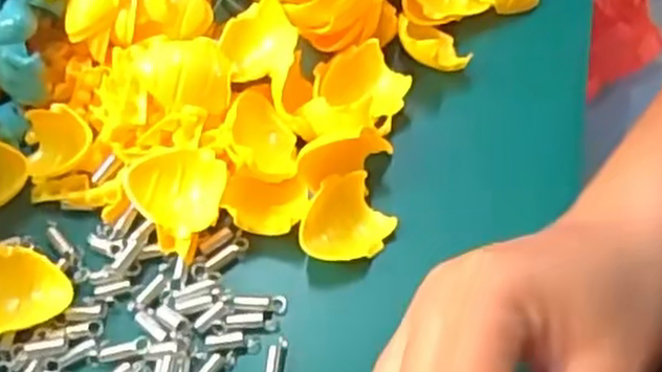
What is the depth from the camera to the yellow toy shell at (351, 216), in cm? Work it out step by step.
Edge pixels: (300, 224), (397, 224)
Physical size across the view ≈ 4.4 cm
Apparent size = 397 − 300 = 97 px
Focal length ≈ 780 px
Distance = focal length × physical size / apparent size = 780 × 4.4 / 97 = 35.4 cm
